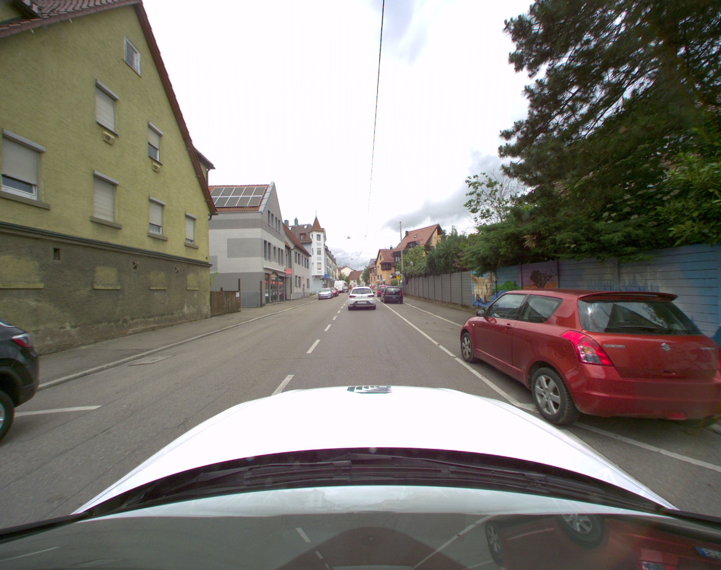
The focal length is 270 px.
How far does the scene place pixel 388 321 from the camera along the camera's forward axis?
11.5 meters

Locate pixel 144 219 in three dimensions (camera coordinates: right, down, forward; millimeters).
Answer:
(-8423, -2421, 10291)

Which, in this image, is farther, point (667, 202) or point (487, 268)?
point (487, 268)

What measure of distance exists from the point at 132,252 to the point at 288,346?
721 cm

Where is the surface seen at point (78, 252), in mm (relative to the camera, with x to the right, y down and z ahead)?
(-8275, -892, 7790)

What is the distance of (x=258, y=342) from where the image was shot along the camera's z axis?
25.7ft

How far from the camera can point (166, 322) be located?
443 inches

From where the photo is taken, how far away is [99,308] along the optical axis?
27.4 ft

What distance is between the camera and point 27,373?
121 inches

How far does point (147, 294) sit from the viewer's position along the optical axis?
1026cm

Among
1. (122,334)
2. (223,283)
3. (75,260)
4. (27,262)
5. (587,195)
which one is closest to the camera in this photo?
(587,195)

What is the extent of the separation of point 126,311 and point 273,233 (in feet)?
59.2

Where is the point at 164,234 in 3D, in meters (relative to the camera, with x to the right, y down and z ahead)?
(-8.46, -2.02, 11.35)

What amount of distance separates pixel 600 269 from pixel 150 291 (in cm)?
1464

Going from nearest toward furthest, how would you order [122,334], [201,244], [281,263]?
[122,334]
[201,244]
[281,263]

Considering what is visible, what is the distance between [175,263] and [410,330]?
34.9ft

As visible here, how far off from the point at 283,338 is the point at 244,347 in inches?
48.1

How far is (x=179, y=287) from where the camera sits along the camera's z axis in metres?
12.1

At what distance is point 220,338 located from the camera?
8979 mm

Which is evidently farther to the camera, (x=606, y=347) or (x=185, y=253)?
(x=185, y=253)

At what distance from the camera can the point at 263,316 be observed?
1584 centimetres

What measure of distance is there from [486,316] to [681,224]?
123 inches

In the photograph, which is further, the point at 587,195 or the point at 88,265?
the point at 88,265
